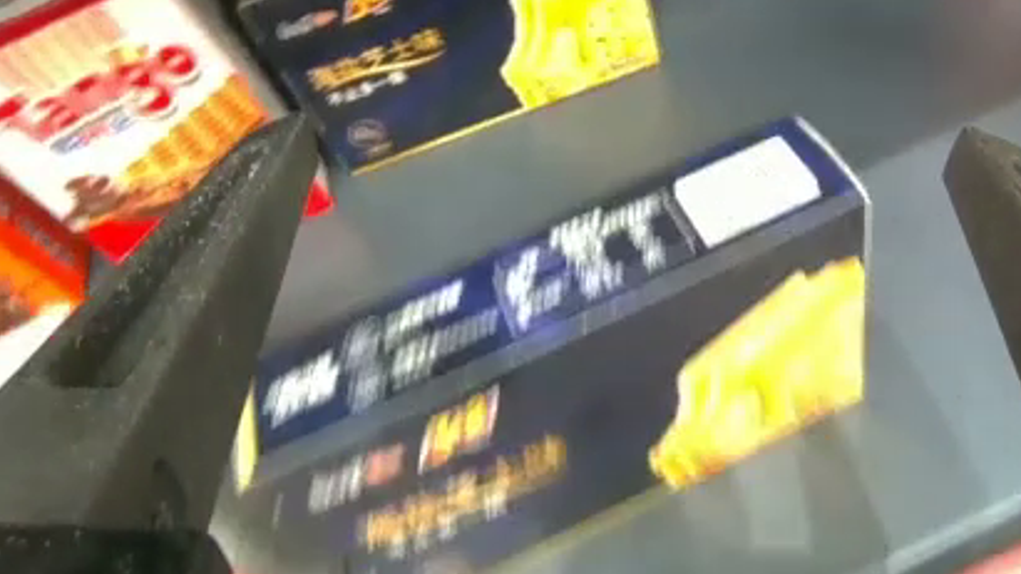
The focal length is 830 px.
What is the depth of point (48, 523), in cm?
6.5
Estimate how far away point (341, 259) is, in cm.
36.4
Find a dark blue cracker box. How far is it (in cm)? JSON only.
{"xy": [585, 371], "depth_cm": 20.1}
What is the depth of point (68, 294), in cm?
37.7
